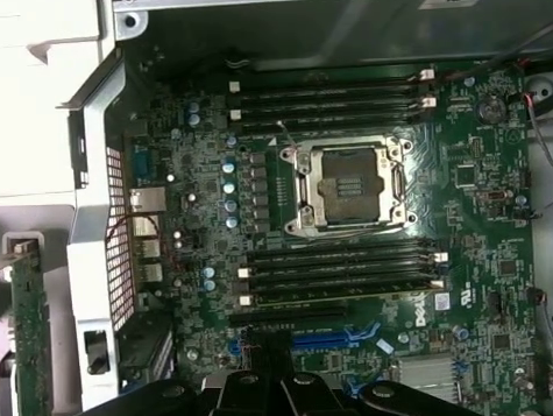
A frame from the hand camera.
The z-distance from the camera to the spot at pixel (286, 317) is 352mm.
The distance between the lens and the spot at pixel (491, 403) is 372mm.
The distance separating the spot at pixel (262, 282) and the gpu at (27, 336) is roughly 166mm.
